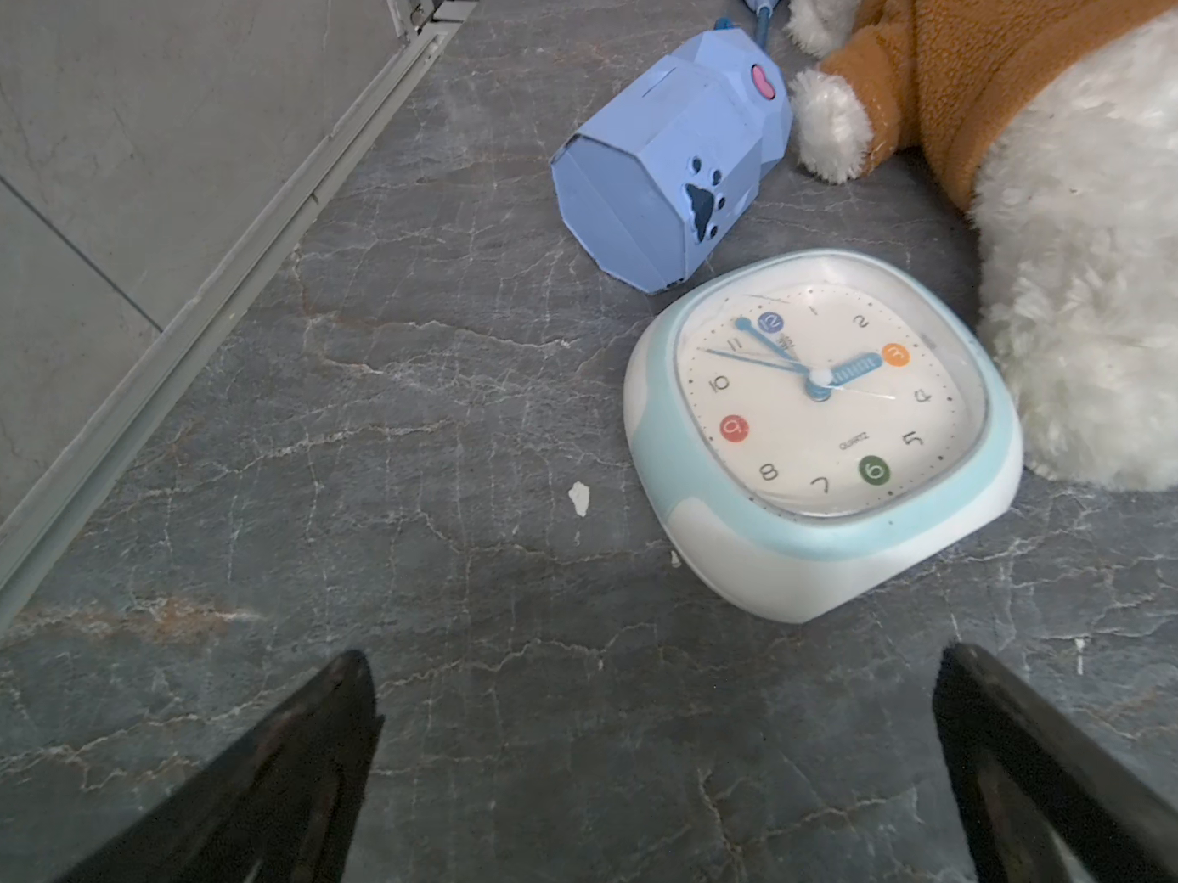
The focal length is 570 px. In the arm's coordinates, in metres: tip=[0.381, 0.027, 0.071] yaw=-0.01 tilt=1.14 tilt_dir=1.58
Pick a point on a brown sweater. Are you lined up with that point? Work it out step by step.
Brown sweater: at (1019, 30)
Where the gripper would land, going straight down: (665, 748)
Error right in the picture ≈ 0.124 m
Error up in the picture ≈ 0.179 m
Picture right, in the arm's axes = (cos(yaw), sin(yaw)) = (cos(-0.01), sin(-0.01)) = (1.000, -0.010)
Picture up, in the arm's axes = (-sin(yaw), cos(yaw)) = (0.010, 1.000)
Move = error right · picture right + error up · picture up = 0.124 · (1.000, -0.010) + 0.179 · (0.010, 1.000) = (0.126, 0.178) m
New position = tip + move = (0.381, 0.027) + (0.126, 0.178) = (0.507, 0.205) m
Distance to move = √(0.126² + 0.178²) = 0.218 m
Lined up (within 0.02 m)? 0.218 ≥ 0.02, so no
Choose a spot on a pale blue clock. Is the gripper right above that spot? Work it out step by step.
Pale blue clock: at (821, 422)
Where the gripper would land, going straight down: (665, 748)
Error right in the picture ≈ 0.044 m
Error up in the picture ≈ 0.065 m
Picture right, in the arm's axes = (cos(yaw), sin(yaw)) = (cos(-0.01), sin(-0.01)) = (1.000, -0.010)
Picture up, in the arm's axes = (-sin(yaw), cos(yaw)) = (0.010, 1.000)
Move = error right · picture right + error up · picture up = 0.044 · (1.000, -0.010) + 0.065 · (0.010, 1.000) = (0.045, 0.065) m
New position = tip + move = (0.381, 0.027) + (0.045, 0.065) = (0.426, 0.092) m
Distance to move = √(0.045² + 0.065²) = 0.079 m
Lined up (within 0.02 m)? 0.079 ≥ 0.02, so no
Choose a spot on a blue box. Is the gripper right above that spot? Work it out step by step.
Blue box: at (667, 167)
Where the gripper would land, going straight down: (665, 748)
Error right in the picture ≈ 0.005 m
Error up in the picture ≈ 0.138 m
Picture right, in the arm's axes = (cos(yaw), sin(yaw)) = (cos(-0.01), sin(-0.01)) = (1.000, -0.010)
Picture up, in the arm's axes = (-sin(yaw), cos(yaw)) = (0.010, 1.000)
Move = error right · picture right + error up · picture up = 0.005 · (1.000, -0.010) + 0.138 · (0.010, 1.000) = (0.006, 0.138) m
New position = tip + move = (0.381, 0.027) + (0.006, 0.138) = (0.387, 0.165) m
Distance to move = √(0.006² + 0.138²) = 0.138 m
Lined up (within 0.02 m)? 0.138 ≥ 0.02, so no
